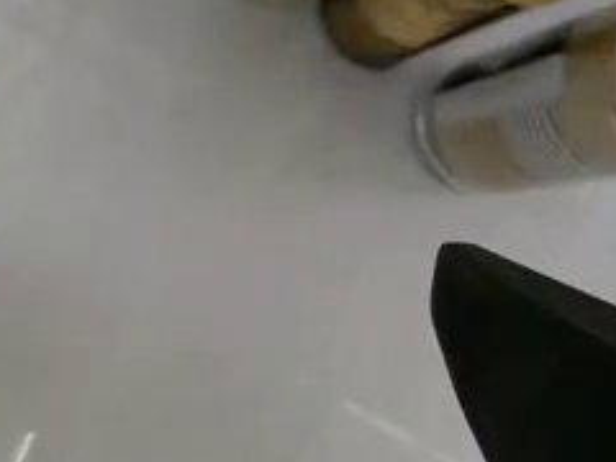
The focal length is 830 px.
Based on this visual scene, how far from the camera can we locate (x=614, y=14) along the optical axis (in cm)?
28.9

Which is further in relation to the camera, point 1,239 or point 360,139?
point 360,139

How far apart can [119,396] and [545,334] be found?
9.63 inches

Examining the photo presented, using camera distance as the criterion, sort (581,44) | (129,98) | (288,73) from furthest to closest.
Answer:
(288,73), (129,98), (581,44)

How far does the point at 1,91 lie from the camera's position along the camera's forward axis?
0.973ft

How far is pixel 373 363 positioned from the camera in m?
0.362

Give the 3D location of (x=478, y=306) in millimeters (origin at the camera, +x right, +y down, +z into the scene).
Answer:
(19, 8, 104)

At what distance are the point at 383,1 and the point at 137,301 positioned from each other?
14.6cm

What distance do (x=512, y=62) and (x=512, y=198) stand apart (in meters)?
0.088

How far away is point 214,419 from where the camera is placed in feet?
1.080

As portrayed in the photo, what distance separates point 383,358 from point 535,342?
27.2cm

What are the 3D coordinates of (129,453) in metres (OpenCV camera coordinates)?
(-0.067, 0.083, 0.313)

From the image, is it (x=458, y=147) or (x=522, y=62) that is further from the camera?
(x=458, y=147)

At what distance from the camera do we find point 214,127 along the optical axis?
33.5 cm

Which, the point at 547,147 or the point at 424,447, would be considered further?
the point at 424,447

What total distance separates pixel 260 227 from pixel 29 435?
12.0cm

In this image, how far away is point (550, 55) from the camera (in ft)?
1.002

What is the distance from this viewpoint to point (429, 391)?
1.222 feet

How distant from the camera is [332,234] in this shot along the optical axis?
356mm

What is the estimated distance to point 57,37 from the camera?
1.009 feet

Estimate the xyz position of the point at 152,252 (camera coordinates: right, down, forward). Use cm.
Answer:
(-6.0, 0.9, 32.1)

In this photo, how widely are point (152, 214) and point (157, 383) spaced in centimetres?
6.4

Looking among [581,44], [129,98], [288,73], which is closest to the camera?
[581,44]
